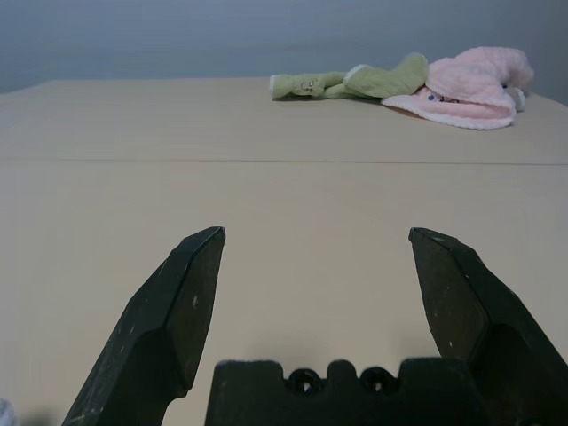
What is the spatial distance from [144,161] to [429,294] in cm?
41.5

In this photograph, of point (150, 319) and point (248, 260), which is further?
point (248, 260)

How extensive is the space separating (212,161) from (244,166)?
4.4 centimetres

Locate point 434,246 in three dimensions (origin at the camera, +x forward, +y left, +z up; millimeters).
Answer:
(104, -47, -10)

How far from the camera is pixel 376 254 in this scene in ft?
0.877

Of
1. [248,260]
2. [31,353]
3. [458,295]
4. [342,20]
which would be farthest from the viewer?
[342,20]

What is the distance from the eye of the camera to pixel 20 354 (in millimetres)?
192

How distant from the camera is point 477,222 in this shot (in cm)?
30.0

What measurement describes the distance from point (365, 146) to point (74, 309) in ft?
1.235

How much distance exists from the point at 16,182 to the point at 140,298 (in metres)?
0.428

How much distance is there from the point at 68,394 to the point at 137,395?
139 millimetres

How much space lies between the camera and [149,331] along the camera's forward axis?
0.240ft

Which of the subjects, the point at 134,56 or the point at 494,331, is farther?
the point at 134,56

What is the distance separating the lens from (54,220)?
325 mm

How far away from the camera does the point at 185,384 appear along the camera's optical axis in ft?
0.284

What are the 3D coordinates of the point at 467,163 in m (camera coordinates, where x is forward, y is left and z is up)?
(0.410, -0.224, 0.058)

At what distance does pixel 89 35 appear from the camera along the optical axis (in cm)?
96.1

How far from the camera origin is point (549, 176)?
0.375 metres

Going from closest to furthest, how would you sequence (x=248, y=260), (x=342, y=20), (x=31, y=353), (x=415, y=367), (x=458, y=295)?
(x=415, y=367) < (x=458, y=295) < (x=31, y=353) < (x=248, y=260) < (x=342, y=20)

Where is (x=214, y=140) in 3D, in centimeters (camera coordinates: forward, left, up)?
(50.5, 9.1, 10.4)

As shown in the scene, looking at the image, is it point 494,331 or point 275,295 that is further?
point 275,295

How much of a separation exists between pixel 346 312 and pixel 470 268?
13.8 centimetres

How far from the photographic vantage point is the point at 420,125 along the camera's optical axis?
0.534 m
